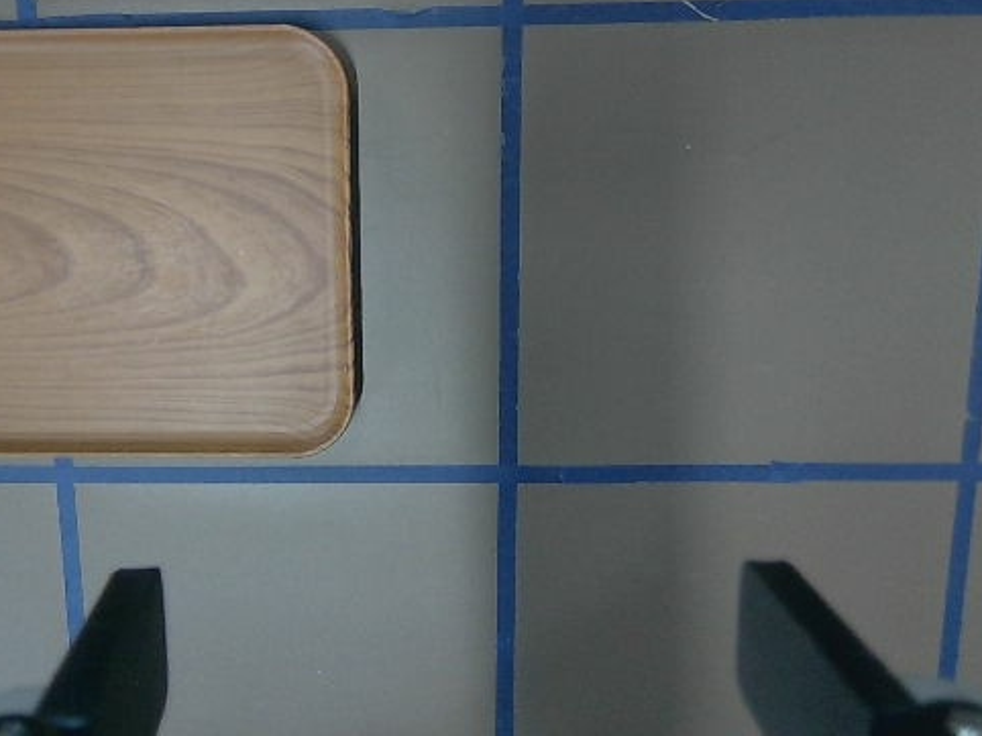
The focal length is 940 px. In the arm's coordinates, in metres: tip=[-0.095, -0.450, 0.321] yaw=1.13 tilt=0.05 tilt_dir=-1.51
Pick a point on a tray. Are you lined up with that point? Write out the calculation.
Tray: pixel (70, 237)
Where the gripper would land: (426, 273)
Error right in the picture ≈ -0.186 m
Error up in the picture ≈ 0.023 m
Picture right, in the arm's axes = (cos(yaw), sin(yaw)) = (cos(1.13), sin(1.13)) = (0.427, 0.904)
Picture up, in the arm's axes = (-sin(yaw), cos(yaw)) = (-0.904, 0.427)
Move = error right × picture right + error up × picture up = -0.186 × (0.427, 0.904) + 0.023 × (-0.904, 0.427) = (-0.100, -0.158) m
New position = tip + move = (-0.095, -0.450) + (-0.100, -0.158) = (-0.195, -0.608) m
Length of the move = √((-0.100)² + (-0.158)²) = 0.187 m
Lined up (within 0.02 m)? 0.187 ≥ 0.02, so no
